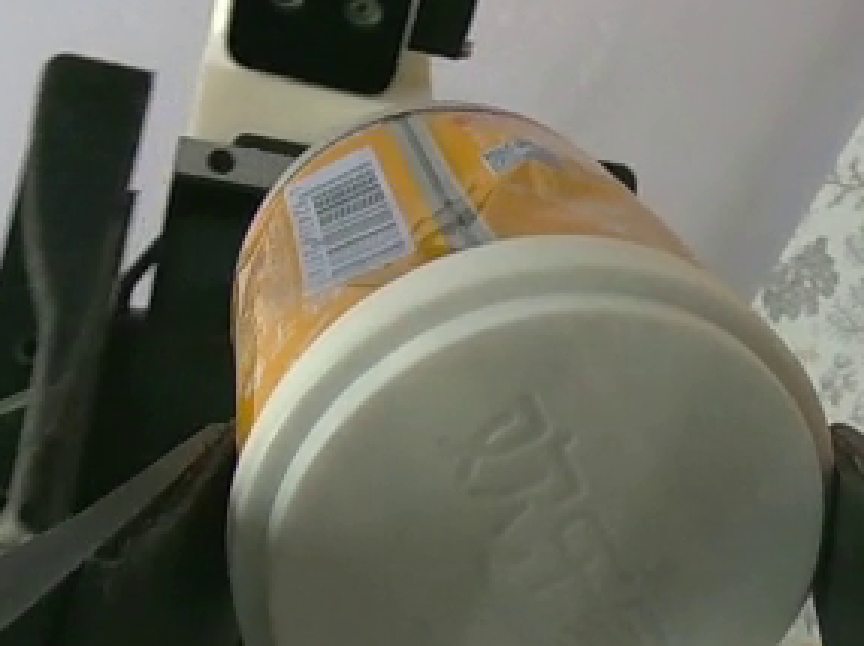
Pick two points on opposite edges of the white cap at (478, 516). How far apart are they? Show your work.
Actual size ≈ 6.1 cm
Endpoints: (231, 516), (820, 516)
Apparent size = 820 - 231 = 589 px
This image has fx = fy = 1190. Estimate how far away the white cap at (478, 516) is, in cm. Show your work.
Distance = focal length × actual size / apparent size = 1190 × 6.1 / 589 = 12.3 cm
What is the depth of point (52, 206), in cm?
21.9
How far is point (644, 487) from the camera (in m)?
0.120
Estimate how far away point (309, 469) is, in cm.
11.2
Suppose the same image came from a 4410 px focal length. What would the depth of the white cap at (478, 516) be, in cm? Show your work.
Distance = focal length × actual size / apparent size = 4410 × 6.1 / 589 = 45.7 cm
